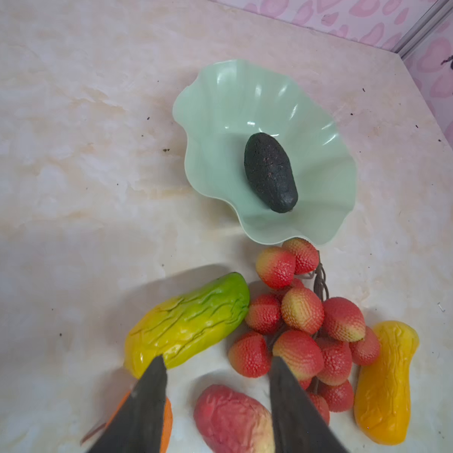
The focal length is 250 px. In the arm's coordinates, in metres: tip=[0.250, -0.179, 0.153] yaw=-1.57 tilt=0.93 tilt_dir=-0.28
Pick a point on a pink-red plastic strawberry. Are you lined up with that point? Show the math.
Pink-red plastic strawberry: at (228, 419)
Spot straight below the gripper: (154, 357)
Error right in the picture: about 0.055 m
Error up in the picture: about -0.040 m
Picture right, in the arm's axes = (cos(yaw), sin(yaw)) = (cos(-1.57), sin(-1.57)) = (0.001, -1.000)
Picture up, in the arm's axes = (-sin(yaw), cos(yaw)) = (1.000, 0.001)
Move = error right * picture right + error up * picture up = 0.055 * (0.001, -1.000) + (-0.040) * (1.000, 0.001) = (-0.040, -0.055) m
New position = tip + move = (0.250, -0.179) + (-0.040, -0.055) = (0.210, -0.234) m
Distance to move = sqrt((-0.040)^2 + (-0.055)^2) = 0.068 m
Lined up (within 0.02 m)? 0.068 >= 0.02, so no
